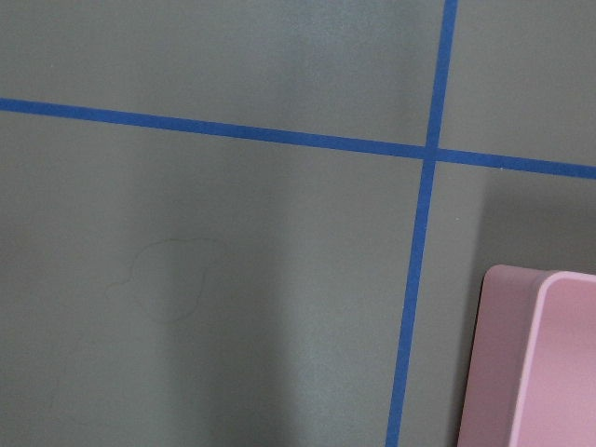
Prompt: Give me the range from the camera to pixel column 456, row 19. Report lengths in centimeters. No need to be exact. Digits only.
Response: 34

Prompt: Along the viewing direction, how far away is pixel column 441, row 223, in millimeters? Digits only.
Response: 342

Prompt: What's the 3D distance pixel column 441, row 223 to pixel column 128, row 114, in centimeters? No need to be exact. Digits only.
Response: 27

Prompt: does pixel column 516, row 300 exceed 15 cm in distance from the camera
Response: yep

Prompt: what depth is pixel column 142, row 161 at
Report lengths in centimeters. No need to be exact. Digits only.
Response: 35

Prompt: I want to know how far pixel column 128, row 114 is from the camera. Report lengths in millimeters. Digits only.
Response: 349

